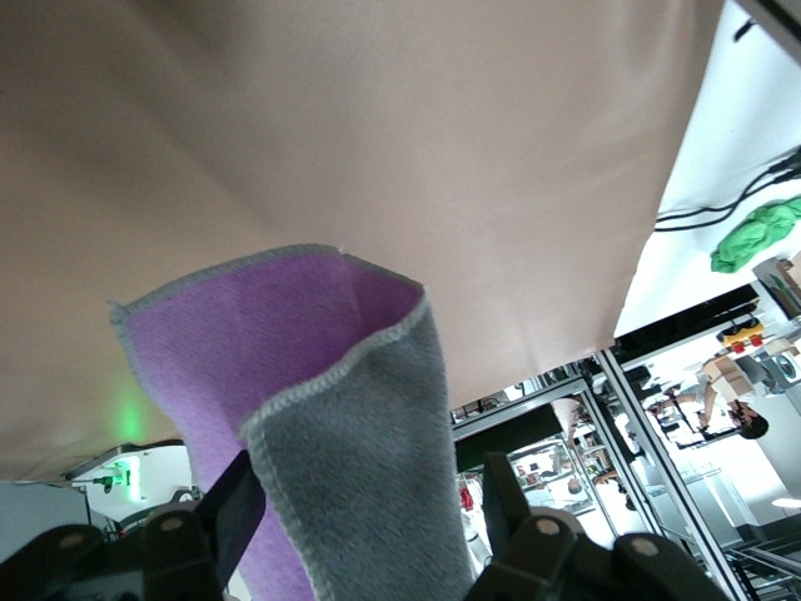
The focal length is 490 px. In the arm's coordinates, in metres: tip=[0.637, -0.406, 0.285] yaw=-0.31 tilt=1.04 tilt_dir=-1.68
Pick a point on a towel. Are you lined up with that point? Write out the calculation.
Towel: pixel (307, 324)
Where the gripper would land if lowered straight down: (346, 398)
Offset right in the image ≈ -0.006 m
Offset up in the image ≈ 0.000 m
Image right, in the arm's axes = (cos(yaw), sin(yaw)) = (cos(-0.31), sin(-0.31)) = (0.952, -0.305)
Image up, in the arm's axes = (-sin(yaw), cos(yaw)) = (0.305, 0.952)
Move = offset right × image right + offset up × image up = -0.006 × (0.952, -0.305) + 0.000 × (0.305, 0.952) = (-0.006, 0.002) m
New position = tip + move = (0.637, -0.406) + (-0.006, 0.002) = (0.631, -0.404) m
Length of the move = √((-0.006)² + 0.002²) = 0.006 m
Lined up (within 0.02 m)? 0.006 < 0.02, so yes
